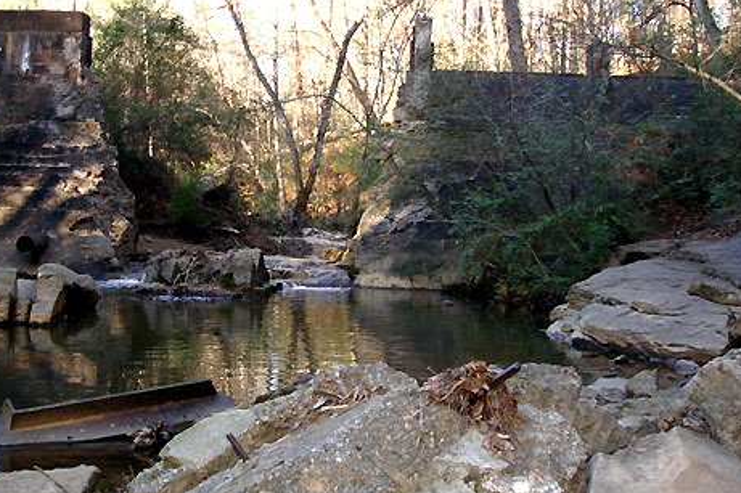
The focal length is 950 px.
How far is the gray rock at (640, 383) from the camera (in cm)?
575.4
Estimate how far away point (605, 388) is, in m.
5.715
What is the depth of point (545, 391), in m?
3.795
